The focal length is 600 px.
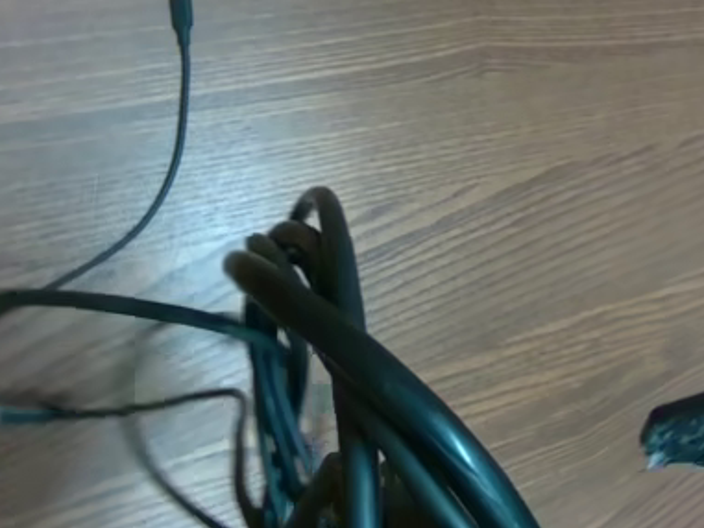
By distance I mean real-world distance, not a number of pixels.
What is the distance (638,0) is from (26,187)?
0.511 meters

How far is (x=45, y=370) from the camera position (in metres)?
0.339

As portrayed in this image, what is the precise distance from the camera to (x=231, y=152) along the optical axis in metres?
0.386

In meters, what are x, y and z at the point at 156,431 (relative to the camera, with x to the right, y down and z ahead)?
(-0.116, 0.099, 0.357)

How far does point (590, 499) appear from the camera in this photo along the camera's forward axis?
0.465 meters

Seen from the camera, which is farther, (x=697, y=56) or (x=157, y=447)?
(x=697, y=56)

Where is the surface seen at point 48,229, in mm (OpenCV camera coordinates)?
(-172, -19, 345)

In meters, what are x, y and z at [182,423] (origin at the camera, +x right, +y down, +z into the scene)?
(-0.102, 0.096, 0.362)

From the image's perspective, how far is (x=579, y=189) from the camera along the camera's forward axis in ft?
1.591

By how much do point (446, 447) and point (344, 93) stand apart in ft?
1.219

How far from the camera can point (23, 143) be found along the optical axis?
344 millimetres

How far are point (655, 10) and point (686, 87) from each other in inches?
2.97

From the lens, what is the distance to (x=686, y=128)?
1.756 ft

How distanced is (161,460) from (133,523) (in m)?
0.038

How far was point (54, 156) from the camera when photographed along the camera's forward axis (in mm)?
350

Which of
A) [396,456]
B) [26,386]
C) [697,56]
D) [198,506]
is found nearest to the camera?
[396,456]

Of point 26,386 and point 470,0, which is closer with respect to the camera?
point 26,386

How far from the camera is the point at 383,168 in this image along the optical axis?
42.3 centimetres

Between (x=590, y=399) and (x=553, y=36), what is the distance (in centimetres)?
29.7

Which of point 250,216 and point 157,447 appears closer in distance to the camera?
point 157,447

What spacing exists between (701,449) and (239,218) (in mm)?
299

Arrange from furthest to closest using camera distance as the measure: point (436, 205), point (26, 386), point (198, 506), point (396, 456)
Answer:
1. point (436, 205)
2. point (198, 506)
3. point (26, 386)
4. point (396, 456)

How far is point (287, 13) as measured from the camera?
0.407 meters
